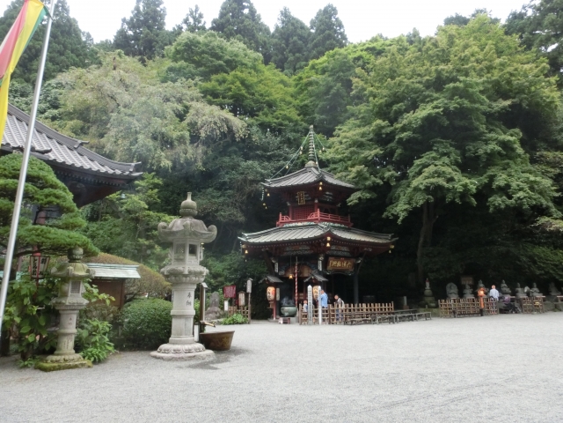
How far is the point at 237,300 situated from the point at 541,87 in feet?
71.8

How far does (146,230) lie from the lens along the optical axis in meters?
24.3

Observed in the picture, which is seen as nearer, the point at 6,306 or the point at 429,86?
the point at 6,306

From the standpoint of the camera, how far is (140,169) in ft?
84.1

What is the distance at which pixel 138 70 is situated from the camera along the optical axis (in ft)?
97.3

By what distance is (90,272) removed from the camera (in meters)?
8.20

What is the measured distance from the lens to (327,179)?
23.4m

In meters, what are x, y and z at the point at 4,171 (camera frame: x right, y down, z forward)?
(-5.11, -0.74, 7.51)

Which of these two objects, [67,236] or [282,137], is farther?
[282,137]

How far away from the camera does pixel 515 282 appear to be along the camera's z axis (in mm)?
25797

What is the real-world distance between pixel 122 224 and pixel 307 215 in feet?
35.8

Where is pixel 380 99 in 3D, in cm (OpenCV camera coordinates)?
(593, -672, 2438)

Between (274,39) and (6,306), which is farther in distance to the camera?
(274,39)

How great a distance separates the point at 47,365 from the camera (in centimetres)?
746

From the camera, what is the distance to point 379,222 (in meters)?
29.2

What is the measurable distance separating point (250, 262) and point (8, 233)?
1993 cm

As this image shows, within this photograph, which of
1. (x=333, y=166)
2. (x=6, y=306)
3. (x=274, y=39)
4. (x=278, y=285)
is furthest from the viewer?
(x=274, y=39)

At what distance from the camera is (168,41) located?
4509 centimetres

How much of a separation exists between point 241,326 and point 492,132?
16.9 m

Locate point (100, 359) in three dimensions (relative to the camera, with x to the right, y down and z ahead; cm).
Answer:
(-375, 308, 844)

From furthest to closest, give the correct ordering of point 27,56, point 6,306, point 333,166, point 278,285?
point 27,56
point 333,166
point 278,285
point 6,306

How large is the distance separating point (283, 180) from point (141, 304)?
15.7 metres

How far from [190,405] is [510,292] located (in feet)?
81.7
